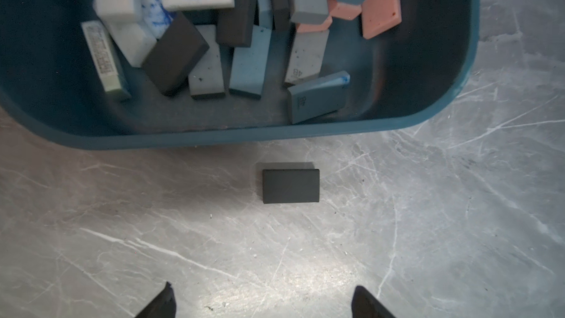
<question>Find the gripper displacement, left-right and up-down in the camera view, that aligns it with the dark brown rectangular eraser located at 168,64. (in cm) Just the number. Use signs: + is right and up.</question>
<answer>(-6.5, 8.9)</answer>
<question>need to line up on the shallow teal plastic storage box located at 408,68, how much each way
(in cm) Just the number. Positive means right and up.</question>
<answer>(10.2, 8.6)</answer>
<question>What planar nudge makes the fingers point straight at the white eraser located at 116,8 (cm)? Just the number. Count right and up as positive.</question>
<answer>(-8.8, 11.7)</answer>
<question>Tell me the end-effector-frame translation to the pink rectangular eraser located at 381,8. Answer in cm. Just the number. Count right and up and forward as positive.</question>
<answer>(8.5, 12.3, 12.7)</answer>
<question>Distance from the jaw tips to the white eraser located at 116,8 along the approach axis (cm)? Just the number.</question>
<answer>9.2</answer>
